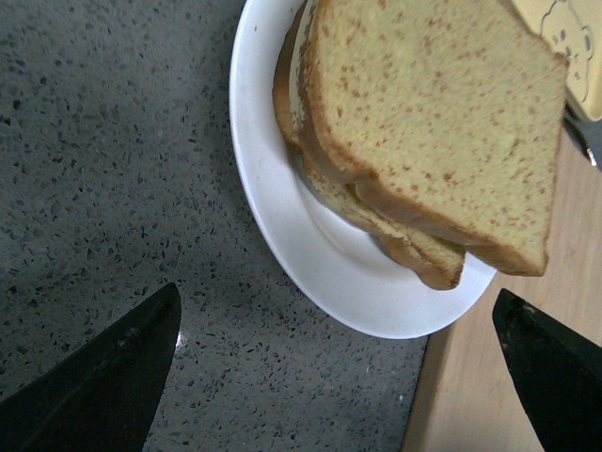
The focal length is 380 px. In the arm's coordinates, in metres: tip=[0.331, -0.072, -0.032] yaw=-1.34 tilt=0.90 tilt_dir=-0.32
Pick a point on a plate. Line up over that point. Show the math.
Plate: at (333, 261)
Spot straight below the gripper: (229, 301)
Error right in the image ≈ 0.037 m
Error up in the image ≈ 0.018 m
Image right, in the arm's axes = (cos(yaw), sin(yaw)) = (cos(-1.34), sin(-1.34)) = (0.229, -0.973)
Image up, in the arm's axes = (-sin(yaw), cos(yaw)) = (0.973, 0.229)
Move = error right × image right + error up × image up = 0.037 × (0.229, -0.973) + 0.018 × (0.973, 0.229) = (0.026, -0.032) m
Goal = tip + move = (0.331, -0.072) + (0.026, -0.032) = (0.357, -0.104) m
Length of the move = √(0.026² + (-0.032)²) = 0.041 m
Already lined up (within 0.02 m)? 0.041 ≥ 0.02, so no
